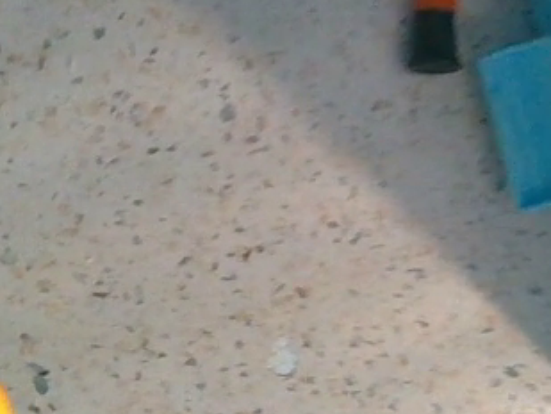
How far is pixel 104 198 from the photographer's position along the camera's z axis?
18.7 cm

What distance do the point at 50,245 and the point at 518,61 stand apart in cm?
13.5

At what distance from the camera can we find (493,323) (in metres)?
0.210

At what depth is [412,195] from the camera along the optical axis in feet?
0.665

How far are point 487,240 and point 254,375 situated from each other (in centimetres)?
8.0

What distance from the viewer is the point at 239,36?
7.49 inches

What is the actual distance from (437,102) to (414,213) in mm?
34

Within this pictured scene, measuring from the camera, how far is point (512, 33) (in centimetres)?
20.5

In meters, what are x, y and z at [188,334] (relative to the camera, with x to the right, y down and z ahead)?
(-0.023, 0.034, 0.194)

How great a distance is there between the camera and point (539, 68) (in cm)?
18.3

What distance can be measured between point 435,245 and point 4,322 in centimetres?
11.9

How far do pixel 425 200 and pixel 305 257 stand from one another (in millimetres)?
40

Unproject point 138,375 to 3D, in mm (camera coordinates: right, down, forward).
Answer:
(-36, 45, 192)

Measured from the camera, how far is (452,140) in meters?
0.204

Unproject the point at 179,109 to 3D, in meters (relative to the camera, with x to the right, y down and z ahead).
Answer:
(-0.025, -0.026, 0.189)

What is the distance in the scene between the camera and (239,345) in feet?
0.644

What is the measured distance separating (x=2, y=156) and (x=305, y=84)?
0.081 metres

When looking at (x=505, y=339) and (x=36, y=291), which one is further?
(x=505, y=339)

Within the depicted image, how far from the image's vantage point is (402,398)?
0.678 feet

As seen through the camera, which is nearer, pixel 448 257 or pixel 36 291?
pixel 36 291

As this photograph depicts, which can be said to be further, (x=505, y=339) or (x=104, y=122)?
(x=505, y=339)
